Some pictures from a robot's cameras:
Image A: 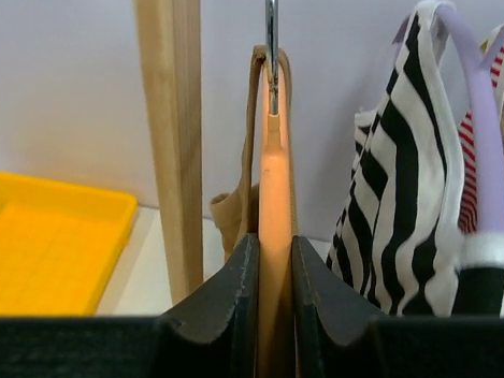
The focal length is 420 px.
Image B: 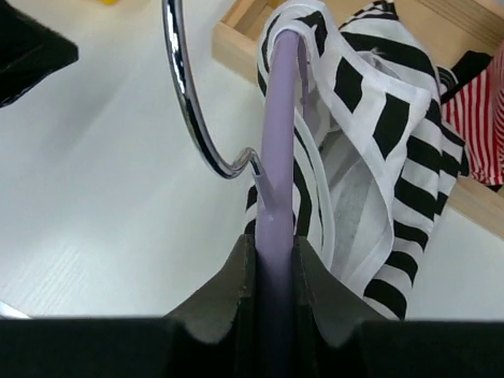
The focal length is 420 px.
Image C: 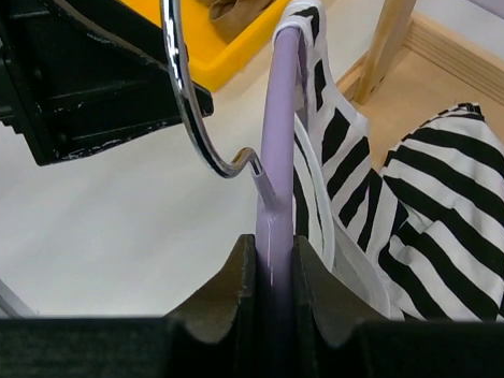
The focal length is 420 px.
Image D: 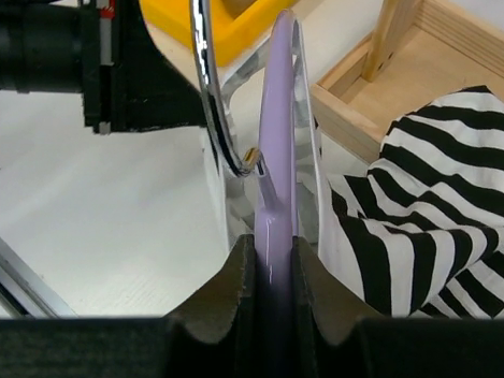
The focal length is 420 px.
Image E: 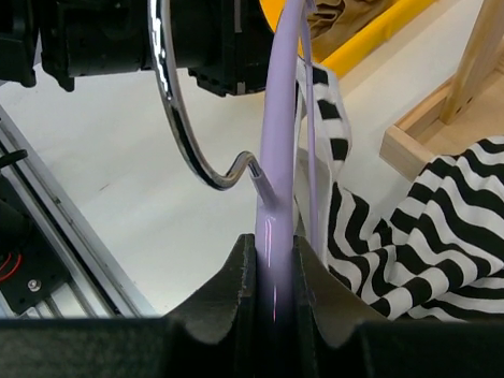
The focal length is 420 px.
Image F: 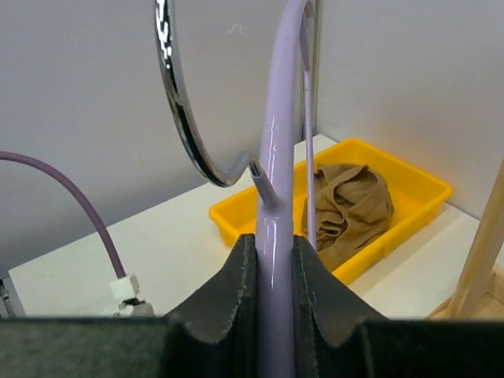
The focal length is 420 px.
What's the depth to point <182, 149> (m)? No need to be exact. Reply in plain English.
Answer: 0.85 m.
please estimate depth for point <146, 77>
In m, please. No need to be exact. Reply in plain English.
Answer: Somewhere near 0.73 m.
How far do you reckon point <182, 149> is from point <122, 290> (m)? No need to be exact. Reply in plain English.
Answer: Around 0.52 m, point to point.
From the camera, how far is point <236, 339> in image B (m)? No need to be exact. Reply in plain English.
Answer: Around 0.07 m.
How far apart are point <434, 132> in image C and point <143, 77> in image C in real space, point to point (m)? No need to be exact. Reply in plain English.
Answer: 0.34 m
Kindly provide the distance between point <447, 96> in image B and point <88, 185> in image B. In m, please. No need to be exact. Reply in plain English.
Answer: approx 0.42 m
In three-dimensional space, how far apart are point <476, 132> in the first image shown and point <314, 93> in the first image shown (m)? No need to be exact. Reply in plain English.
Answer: Roughly 0.35 m.
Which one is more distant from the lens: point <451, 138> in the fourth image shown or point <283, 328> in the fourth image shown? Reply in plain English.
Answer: Point <451, 138> in the fourth image shown is further away.
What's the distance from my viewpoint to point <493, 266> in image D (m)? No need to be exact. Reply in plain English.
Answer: It's roughly 0.37 m from the lens.
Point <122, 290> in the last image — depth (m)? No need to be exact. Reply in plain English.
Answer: Roughly 0.35 m from the viewpoint.
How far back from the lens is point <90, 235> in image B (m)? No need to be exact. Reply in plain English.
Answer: It's roughly 0.42 m from the lens.
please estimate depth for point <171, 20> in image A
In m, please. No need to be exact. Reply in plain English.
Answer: I'd say 0.18 m.
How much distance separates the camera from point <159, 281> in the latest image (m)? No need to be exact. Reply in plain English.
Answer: It's 0.66 m away.
